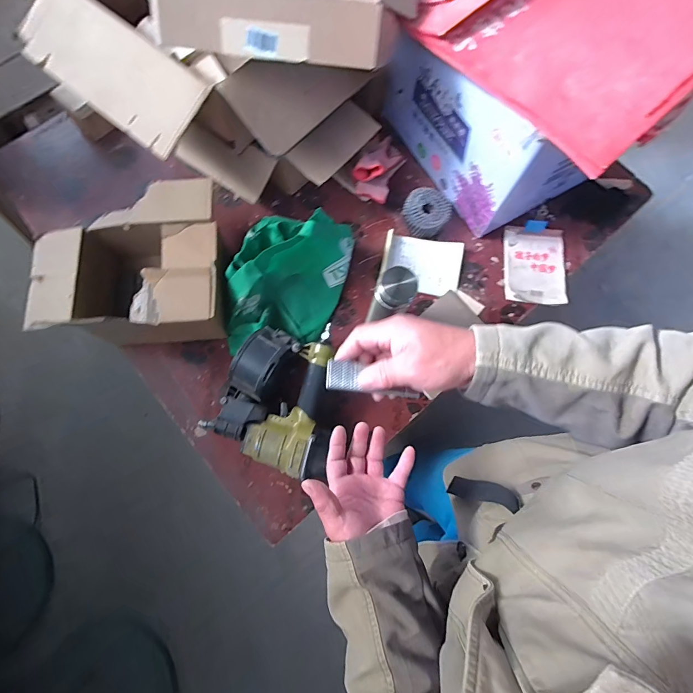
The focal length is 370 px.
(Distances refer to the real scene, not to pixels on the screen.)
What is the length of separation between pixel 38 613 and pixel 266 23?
1.578m

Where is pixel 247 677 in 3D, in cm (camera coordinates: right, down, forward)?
(-35.0, 116.7, 125.8)

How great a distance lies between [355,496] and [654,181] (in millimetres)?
2162

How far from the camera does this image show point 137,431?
56.89 inches

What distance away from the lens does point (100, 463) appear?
4.442 ft

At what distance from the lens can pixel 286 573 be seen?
1.454m

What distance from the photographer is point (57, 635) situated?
40.49 inches

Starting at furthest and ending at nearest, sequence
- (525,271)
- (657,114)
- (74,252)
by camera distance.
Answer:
(525,271)
(74,252)
(657,114)

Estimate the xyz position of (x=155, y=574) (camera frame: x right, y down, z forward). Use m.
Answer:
(-0.662, 0.787, 1.228)

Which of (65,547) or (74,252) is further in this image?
(65,547)

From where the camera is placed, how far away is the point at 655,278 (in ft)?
5.669

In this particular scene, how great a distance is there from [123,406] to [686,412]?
66.28 inches

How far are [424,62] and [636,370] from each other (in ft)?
2.376

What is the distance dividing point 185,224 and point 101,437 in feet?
3.643

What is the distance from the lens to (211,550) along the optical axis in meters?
1.356

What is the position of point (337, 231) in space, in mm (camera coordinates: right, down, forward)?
(-21, -234, 751)

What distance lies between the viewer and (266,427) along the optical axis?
66.5 cm

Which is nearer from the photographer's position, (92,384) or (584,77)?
(584,77)

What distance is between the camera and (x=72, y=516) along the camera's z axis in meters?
1.226

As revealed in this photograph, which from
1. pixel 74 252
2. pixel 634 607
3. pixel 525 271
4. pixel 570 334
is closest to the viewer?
pixel 634 607

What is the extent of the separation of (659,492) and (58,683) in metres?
1.512

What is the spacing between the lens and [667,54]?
644 mm

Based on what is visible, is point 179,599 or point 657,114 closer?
point 657,114
